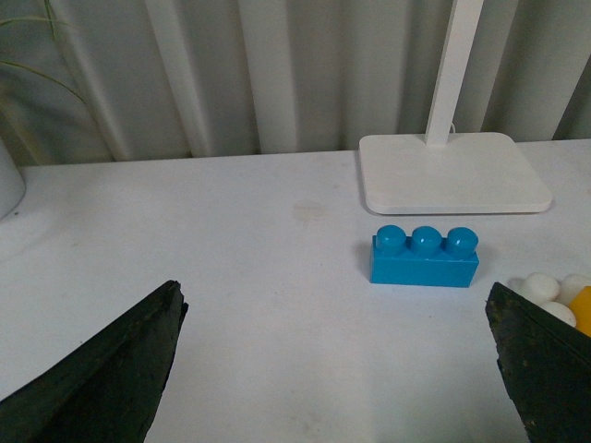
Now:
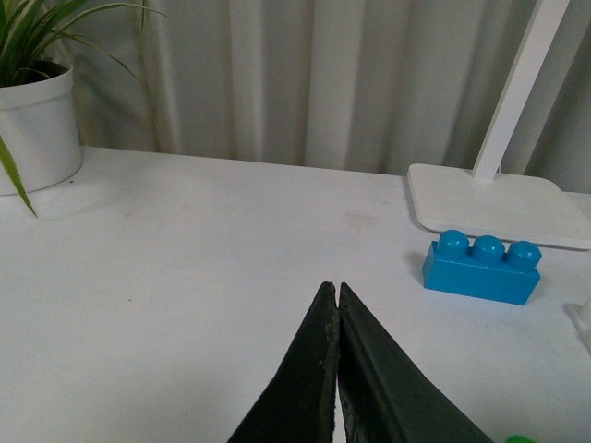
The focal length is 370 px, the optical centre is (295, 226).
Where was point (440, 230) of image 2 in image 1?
[389, 213]
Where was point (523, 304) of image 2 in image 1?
[467, 286]
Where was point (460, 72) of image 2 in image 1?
[399, 32]
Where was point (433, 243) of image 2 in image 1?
[373, 239]
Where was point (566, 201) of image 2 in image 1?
[520, 158]
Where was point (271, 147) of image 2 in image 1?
[220, 134]
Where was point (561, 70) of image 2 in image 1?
[507, 14]
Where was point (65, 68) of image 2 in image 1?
out of view
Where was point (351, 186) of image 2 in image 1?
[301, 172]
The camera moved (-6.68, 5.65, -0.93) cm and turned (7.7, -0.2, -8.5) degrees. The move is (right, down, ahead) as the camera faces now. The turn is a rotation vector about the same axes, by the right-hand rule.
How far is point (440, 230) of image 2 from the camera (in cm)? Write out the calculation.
Same point in image 1: (389, 213)
Lens distortion: small
With the camera's turn undone = (389, 213) rotated by (-7.7, 0.2, 8.5) degrees = (388, 277)
Parallax in x = 388 - 440 = -52 px
Pixels from centre = 388 - 295 = 93 px
Depth = (focal length * move right - pixels from centre * move ahead) / parallax = (370 * (-6.68) - 93 * (-0.93)) / (-52) = (-2471.6 - (-86.49)) / (-52) = -2385.11 / (-52) = 45.9 cm
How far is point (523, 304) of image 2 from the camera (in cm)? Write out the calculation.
Same point in image 1: (467, 286)
Lens distortion: small
With the camera's turn undone = (467, 286) rotated by (-7.7, 0.2, 8.5) degrees = (460, 365)
Parallax in x = 460 - 523 = -63 px
Pixels from centre = 460 - 295 = 165 px
Depth = (focal length * move right - pixels from centre * move ahead) / parallax = (370 * (-6.68) - 165 * (-0.93)) / (-63) = (-2471.6 - (-153.45)) / (-63) = -2318.15 / (-63) = 36.8 cm
